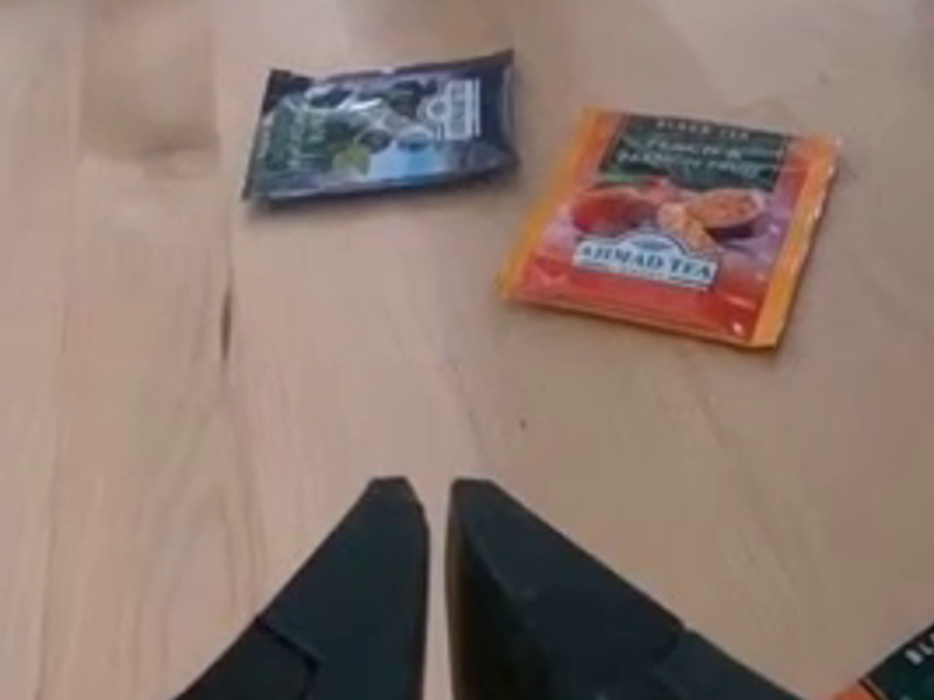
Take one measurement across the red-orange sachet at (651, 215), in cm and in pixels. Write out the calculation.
Actual size ≈ 6.3 cm
Endpoints: (547, 194), (808, 247)
Apparent size = √((808 - 547)² + (247 - 194)²) = 266 px
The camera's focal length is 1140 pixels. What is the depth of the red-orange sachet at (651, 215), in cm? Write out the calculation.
Distance from the camera = focal length × actual size / apparent size = 1140 × 6.3 / 266 = 27.0 cm
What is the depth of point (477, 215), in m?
0.295
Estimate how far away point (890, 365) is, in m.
0.232
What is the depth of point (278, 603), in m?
0.081
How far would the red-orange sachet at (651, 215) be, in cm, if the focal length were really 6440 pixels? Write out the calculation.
Distance from the camera = focal length × actual size / apparent size = 6440 × 6.3 / 266 = 152.5 cm
